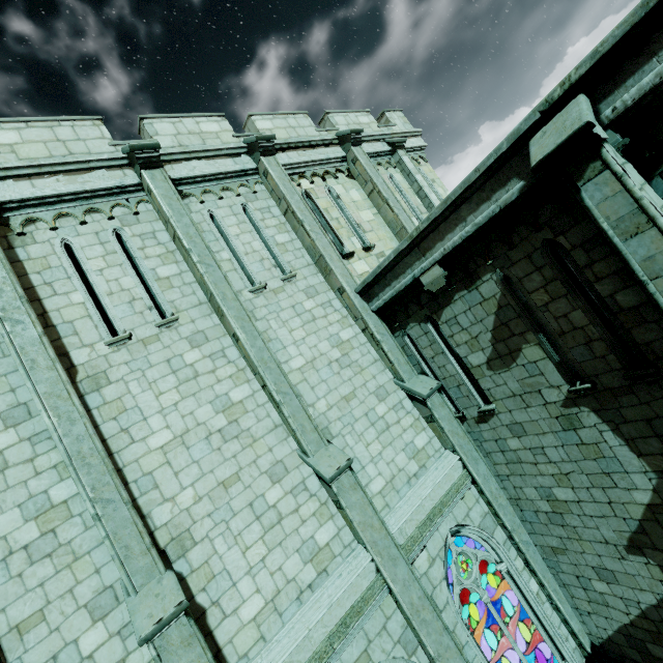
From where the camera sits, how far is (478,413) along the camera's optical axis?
796 cm

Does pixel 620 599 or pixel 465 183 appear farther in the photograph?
pixel 620 599

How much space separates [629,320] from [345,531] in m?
6.19

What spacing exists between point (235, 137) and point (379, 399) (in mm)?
8542

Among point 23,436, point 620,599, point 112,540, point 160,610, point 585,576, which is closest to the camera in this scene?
point 160,610

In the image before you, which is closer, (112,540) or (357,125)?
(112,540)

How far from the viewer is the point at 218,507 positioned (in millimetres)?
6004

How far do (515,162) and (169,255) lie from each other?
282 inches

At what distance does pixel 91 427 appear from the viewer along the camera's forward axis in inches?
213

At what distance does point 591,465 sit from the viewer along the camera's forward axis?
632cm

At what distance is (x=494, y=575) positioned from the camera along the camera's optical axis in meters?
7.98

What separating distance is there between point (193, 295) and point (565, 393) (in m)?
7.92

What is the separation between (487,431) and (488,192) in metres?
5.40

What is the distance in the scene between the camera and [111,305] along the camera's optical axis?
6754mm

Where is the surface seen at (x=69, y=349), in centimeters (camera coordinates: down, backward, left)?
(34, -618, 488)

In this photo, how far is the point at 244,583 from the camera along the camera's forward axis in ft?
18.6

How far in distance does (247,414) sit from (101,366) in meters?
2.89

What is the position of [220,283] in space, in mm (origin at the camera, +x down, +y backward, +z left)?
(-1072, -7375, 2478)

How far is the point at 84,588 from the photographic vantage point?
4.91 m

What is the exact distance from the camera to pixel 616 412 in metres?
5.70

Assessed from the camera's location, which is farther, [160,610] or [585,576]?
[585,576]

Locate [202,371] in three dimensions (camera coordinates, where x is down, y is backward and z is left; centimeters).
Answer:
(84, -696, 271)

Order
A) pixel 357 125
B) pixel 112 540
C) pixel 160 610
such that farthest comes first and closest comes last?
1. pixel 357 125
2. pixel 112 540
3. pixel 160 610
